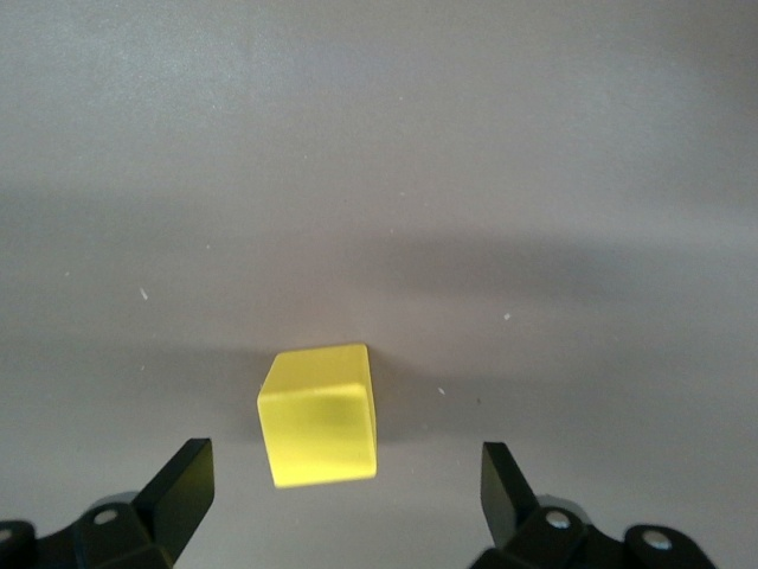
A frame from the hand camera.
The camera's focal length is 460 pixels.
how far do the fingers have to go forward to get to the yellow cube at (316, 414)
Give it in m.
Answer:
0.043
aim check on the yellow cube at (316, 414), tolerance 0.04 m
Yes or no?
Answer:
Yes.
